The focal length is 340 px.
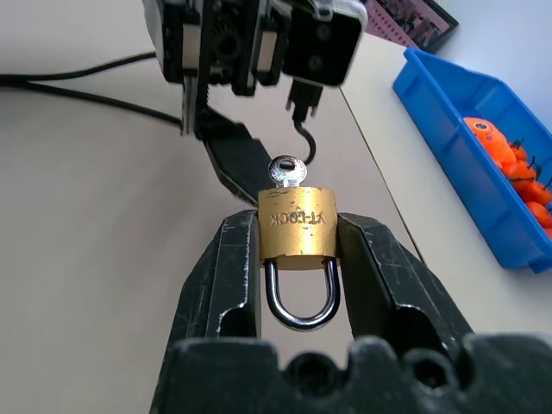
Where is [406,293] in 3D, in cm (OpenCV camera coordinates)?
(2.5, 1.7, 6.5)

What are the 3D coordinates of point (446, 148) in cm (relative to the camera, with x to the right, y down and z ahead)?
(21.9, -7.1, 43.3)

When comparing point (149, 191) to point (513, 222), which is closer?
point (149, 191)

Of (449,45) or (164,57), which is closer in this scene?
(164,57)

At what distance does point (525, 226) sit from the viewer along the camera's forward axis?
339 mm

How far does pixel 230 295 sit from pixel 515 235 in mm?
384

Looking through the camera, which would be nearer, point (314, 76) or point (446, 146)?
point (314, 76)

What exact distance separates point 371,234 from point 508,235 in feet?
1.158

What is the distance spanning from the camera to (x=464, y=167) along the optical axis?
1.337ft

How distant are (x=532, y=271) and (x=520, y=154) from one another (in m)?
0.193

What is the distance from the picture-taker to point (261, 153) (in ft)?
0.585

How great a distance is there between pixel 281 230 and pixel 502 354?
0.058 meters

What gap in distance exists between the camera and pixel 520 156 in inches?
19.11

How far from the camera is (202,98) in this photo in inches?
6.75

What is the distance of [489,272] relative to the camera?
346 mm

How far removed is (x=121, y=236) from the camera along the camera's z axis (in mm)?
215

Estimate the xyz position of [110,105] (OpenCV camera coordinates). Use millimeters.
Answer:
(-132, -81, 276)

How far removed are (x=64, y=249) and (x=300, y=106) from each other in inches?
6.56

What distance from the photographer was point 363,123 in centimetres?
43.2

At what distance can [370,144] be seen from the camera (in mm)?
405

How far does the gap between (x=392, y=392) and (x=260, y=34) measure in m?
0.155

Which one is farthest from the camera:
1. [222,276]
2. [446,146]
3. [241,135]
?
[446,146]

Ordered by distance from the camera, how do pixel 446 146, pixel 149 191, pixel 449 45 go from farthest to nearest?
1. pixel 449 45
2. pixel 446 146
3. pixel 149 191
